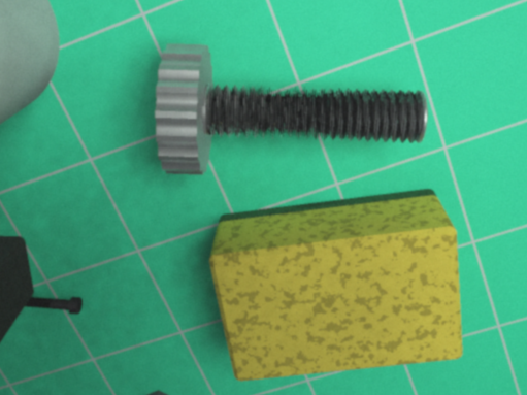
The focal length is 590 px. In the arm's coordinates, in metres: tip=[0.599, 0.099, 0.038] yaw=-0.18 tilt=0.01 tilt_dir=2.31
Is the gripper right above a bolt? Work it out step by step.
Bolt: at (241, 111)
Spot straight below the gripper: (283, 117)
Offset right in the picture ≈ -0.015 m
Offset up in the picture ≈ 0.002 m
Picture right, in the arm's axes = (cos(yaw), sin(yaw)) = (cos(-0.18), sin(-0.18)) = (0.984, -0.179)
Picture up, in the arm's axes = (-sin(yaw), cos(yaw)) = (0.179, 0.984)
Move = offset right × picture right + offset up × picture up = -0.015 × (0.984, -0.179) + 0.002 × (0.179, 0.984) = (-0.014, 0.005) m
Target = tip + move = (0.599, 0.099) + (-0.014, 0.005) = (0.585, 0.104) m
Distance to move = √((-0.014)² + 0.005²) = 0.015 m
Lined up (within 0.02 m)? 0.015 < 0.02, so yes
